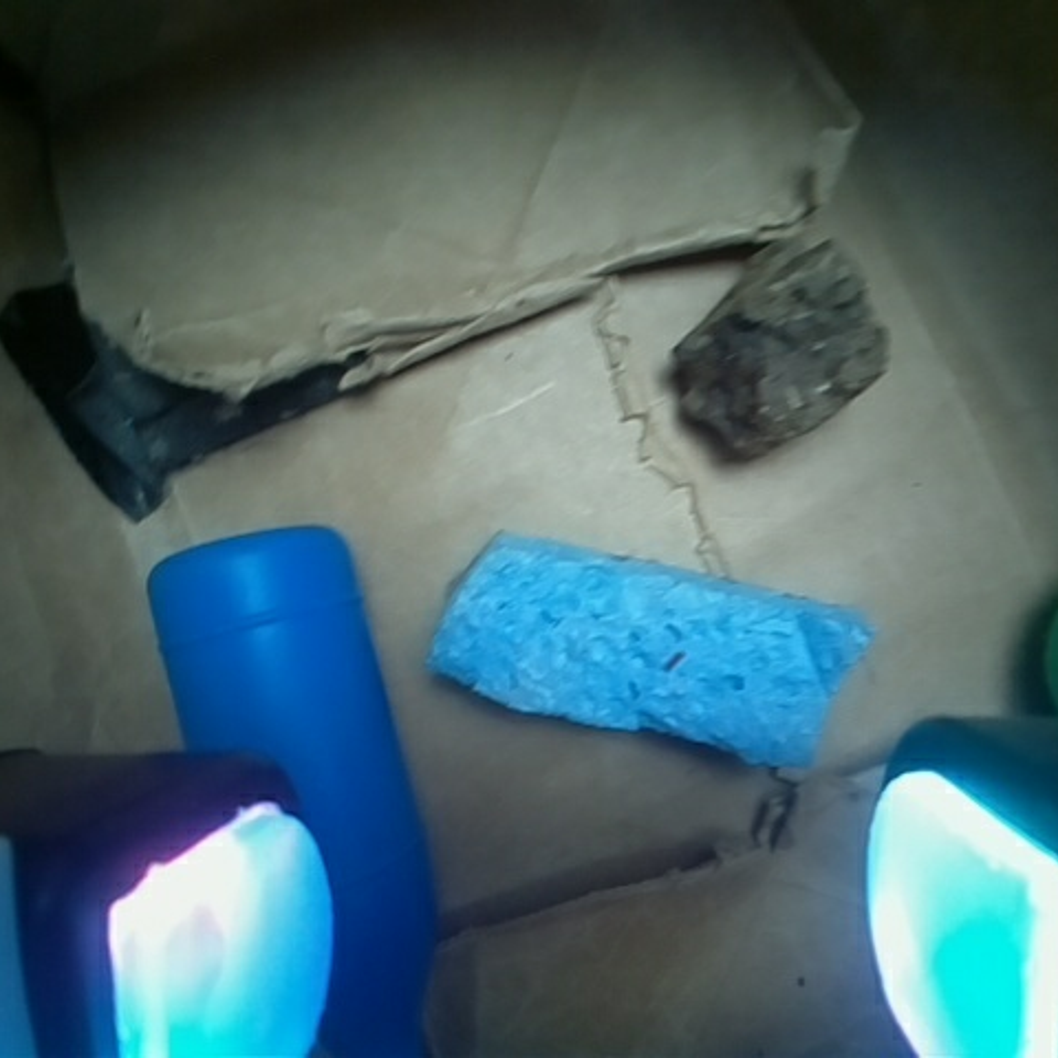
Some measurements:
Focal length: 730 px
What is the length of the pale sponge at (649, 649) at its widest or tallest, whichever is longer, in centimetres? Approximately 6.6 centimetres
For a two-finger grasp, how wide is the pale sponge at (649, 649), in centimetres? Approximately 2.8 centimetres
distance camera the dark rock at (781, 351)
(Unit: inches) Approximately 4.8 inches
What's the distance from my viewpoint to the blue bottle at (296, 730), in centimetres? Approximately 11.1 centimetres
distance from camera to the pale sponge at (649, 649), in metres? Approximately 0.119 metres
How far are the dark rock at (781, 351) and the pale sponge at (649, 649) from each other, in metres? Approximately 0.055 metres
